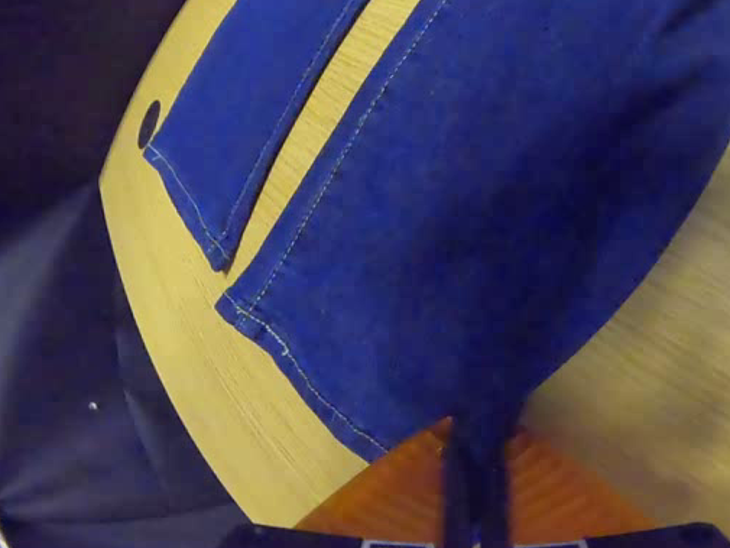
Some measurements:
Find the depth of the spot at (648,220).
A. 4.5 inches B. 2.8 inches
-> A. 4.5 inches
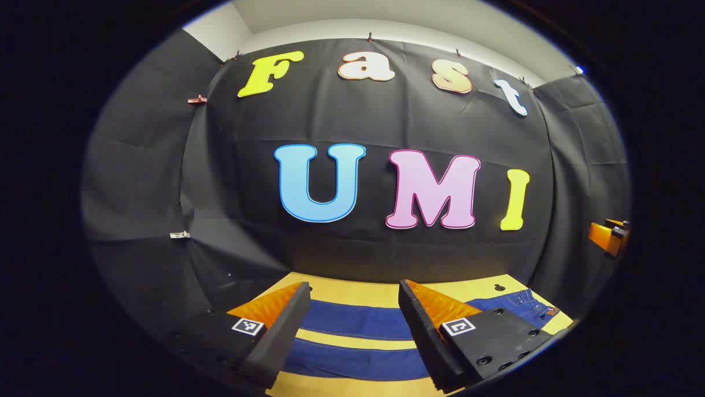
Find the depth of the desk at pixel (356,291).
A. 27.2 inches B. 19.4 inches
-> A. 27.2 inches
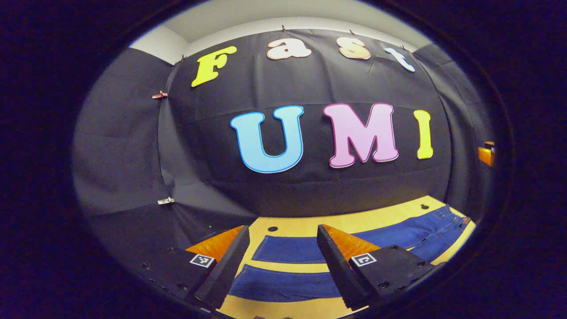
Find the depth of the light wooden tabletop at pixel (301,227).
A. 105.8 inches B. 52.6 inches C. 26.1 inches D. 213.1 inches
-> C. 26.1 inches
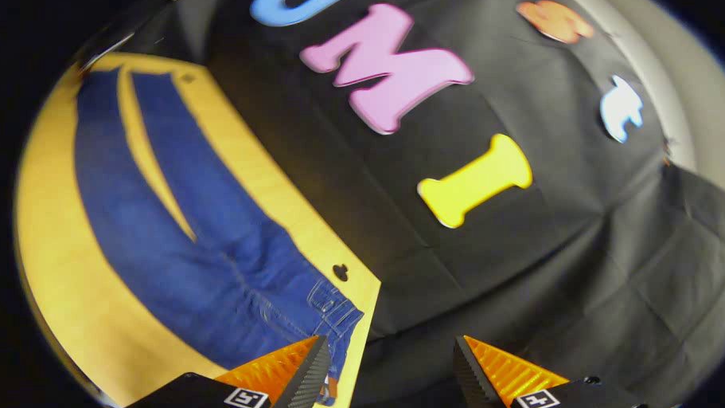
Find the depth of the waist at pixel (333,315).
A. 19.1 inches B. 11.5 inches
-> A. 19.1 inches
